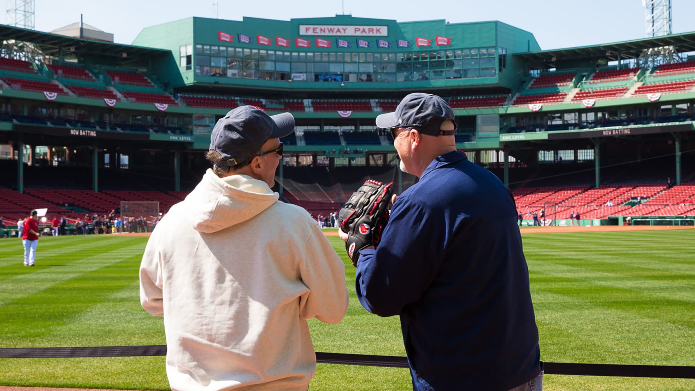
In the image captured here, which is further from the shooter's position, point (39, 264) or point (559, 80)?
point (559, 80)

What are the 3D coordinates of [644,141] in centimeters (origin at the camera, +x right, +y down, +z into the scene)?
(2827, -513, 5880)

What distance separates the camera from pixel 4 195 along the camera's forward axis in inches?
1868

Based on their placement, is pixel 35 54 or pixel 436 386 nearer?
pixel 436 386

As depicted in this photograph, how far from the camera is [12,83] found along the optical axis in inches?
2062

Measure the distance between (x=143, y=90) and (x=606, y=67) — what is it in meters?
46.6

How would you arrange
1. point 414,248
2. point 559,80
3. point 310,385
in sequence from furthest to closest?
point 559,80, point 310,385, point 414,248

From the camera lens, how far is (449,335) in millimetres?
2620

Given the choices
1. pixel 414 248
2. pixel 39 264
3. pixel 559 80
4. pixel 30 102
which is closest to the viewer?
pixel 414 248

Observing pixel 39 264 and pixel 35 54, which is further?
pixel 35 54

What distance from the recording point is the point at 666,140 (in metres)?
57.5

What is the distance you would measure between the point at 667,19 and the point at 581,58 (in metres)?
8.99

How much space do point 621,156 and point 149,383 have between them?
2391 inches

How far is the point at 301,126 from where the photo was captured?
67571 millimetres

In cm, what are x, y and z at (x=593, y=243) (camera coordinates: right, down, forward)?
(1069, 207, 2685)

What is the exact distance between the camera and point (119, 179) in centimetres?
6024

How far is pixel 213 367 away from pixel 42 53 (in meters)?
65.9

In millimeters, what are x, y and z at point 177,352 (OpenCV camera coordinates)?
(-742, 689, 2707)

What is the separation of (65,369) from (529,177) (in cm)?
5851

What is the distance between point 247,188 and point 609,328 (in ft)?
26.3

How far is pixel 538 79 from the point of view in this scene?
65.1 meters

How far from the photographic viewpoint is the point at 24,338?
868 centimetres

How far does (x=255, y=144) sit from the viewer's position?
9.01ft
